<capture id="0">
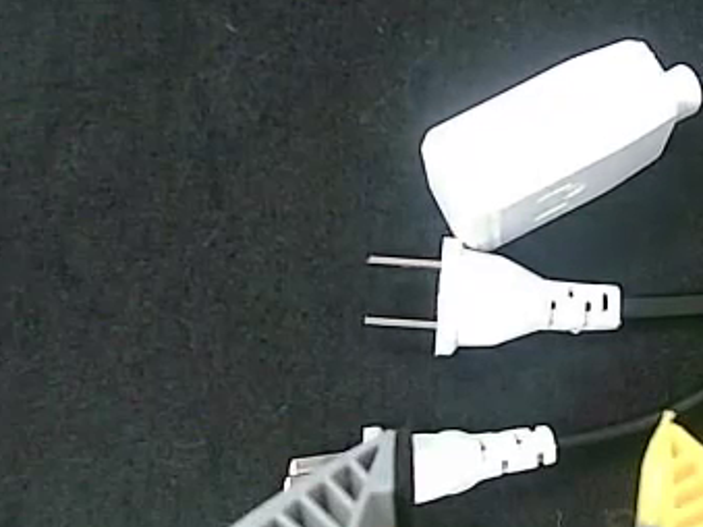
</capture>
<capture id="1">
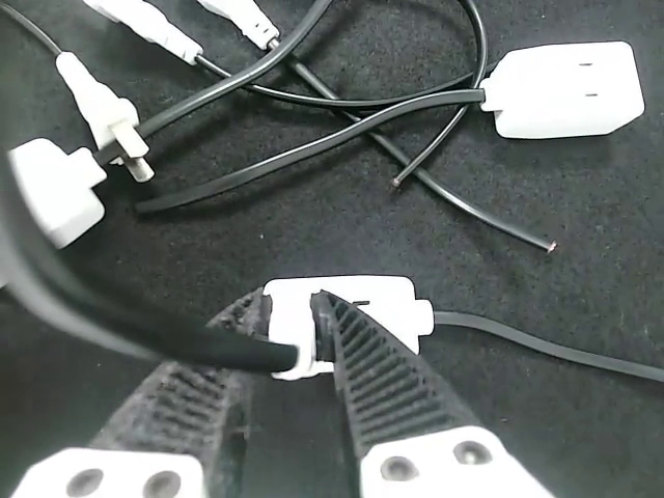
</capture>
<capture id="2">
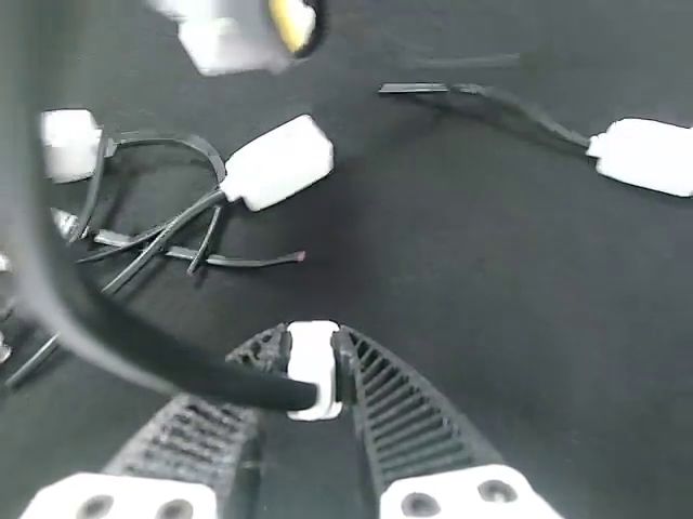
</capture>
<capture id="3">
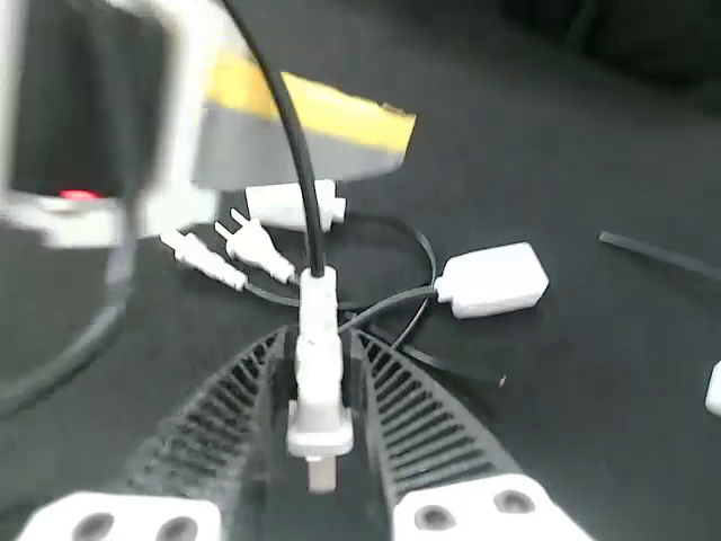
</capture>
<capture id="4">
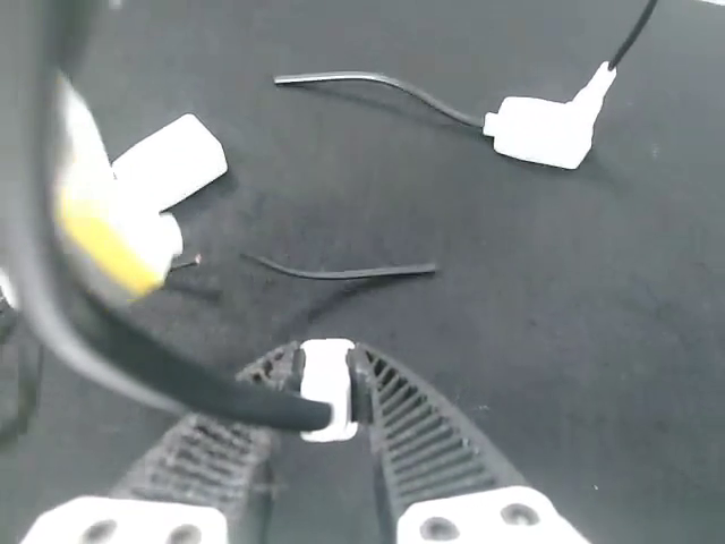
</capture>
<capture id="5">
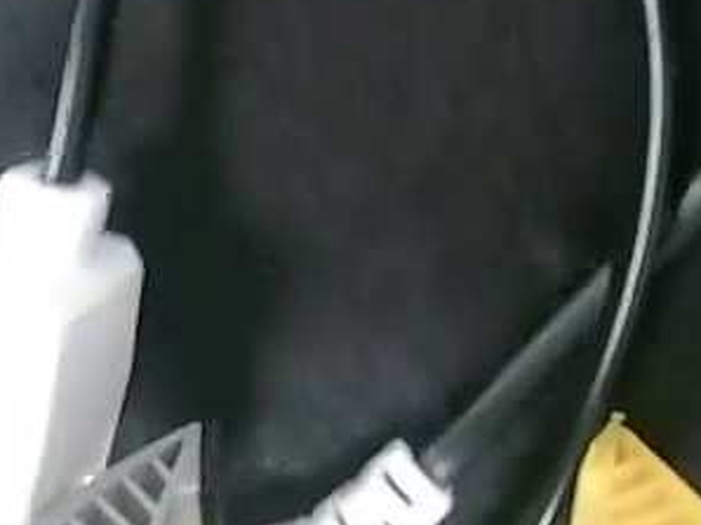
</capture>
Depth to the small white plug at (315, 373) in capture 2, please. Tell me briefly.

It's 11.4 cm away.

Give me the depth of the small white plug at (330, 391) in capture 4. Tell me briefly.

Estimated at 11.6 cm.

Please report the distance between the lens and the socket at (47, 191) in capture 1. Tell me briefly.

Roughly 14.3 cm from the viewpoint.

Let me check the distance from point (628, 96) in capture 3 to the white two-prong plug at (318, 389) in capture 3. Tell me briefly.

Roughly 35.6 cm in a straight line.

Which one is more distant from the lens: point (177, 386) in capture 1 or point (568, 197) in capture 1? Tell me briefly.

Point (568, 197) in capture 1 is more distant.

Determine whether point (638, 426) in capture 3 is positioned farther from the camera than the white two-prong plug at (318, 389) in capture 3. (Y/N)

Y

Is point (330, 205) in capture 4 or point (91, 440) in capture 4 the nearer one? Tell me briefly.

Should be point (91, 440) in capture 4.

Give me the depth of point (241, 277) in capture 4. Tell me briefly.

It's roughly 23.7 cm from the lens.

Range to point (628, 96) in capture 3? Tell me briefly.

Roughly 37.0 cm from the viewpoint.

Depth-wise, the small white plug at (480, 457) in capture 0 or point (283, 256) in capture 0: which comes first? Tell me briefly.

The closer one is the small white plug at (480, 457) in capture 0.

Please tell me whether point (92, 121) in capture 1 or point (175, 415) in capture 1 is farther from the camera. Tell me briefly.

Point (92, 121) in capture 1 is the more distant one.

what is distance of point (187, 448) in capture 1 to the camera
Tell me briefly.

Its depth is about 7.9 cm.

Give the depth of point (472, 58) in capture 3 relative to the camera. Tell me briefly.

Maybe 38.7 cm.

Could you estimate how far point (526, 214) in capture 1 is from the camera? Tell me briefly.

Somewhere near 18.0 cm.

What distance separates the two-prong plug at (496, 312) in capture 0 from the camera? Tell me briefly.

Somewhere near 18.9 cm.

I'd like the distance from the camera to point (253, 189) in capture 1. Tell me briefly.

Close to 17.1 cm.

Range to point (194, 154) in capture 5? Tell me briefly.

Somewhere near 11.1 cm.

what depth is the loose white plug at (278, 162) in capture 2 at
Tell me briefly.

24.5 cm or so.

